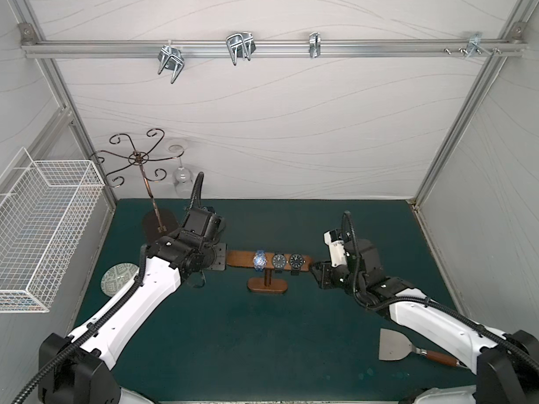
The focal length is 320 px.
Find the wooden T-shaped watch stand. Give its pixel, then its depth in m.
(234, 258), 0.892 m
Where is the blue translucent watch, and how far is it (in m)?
(259, 260), 0.870 m
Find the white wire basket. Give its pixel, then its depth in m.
(18, 247), 0.702 m
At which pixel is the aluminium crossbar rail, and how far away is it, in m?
(42, 40), 0.811 m
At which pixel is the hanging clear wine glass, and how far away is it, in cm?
(183, 178), 99.2 cm
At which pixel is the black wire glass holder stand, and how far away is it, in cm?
(160, 224), 111.3 cm
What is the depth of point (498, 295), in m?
0.78
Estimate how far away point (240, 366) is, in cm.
85.2
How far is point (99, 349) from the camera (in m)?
0.43
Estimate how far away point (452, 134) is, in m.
1.03
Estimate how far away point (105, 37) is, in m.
0.81
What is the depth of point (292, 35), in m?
0.82
